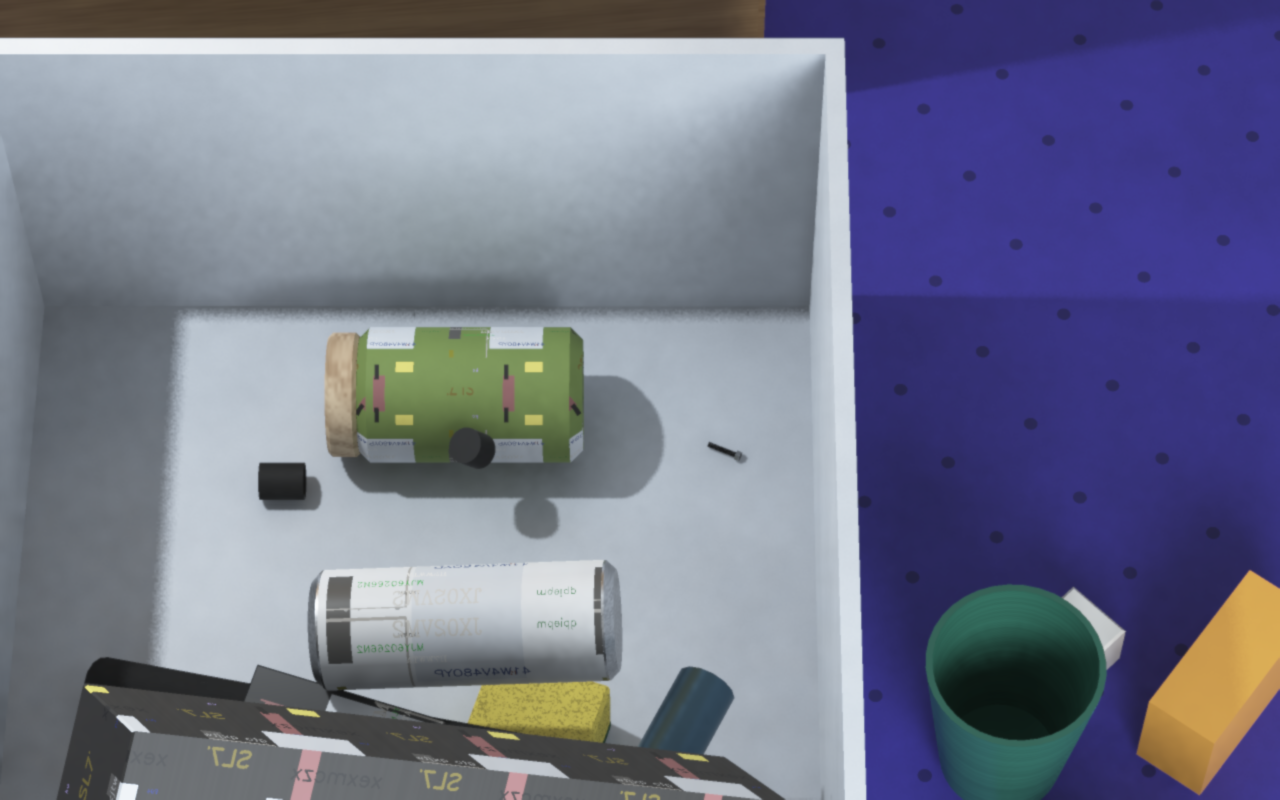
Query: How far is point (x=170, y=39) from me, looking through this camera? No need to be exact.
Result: 1.8 meters
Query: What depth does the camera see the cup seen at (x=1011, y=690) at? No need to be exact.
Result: 1.9 meters
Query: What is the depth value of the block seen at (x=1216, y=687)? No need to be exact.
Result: 1.8 meters
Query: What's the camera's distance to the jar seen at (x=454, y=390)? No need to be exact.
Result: 1.9 meters
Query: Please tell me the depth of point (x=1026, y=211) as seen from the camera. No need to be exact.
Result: 2.0 meters
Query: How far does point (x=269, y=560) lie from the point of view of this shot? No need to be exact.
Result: 1.9 meters
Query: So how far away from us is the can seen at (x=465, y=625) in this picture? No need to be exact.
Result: 1.7 meters
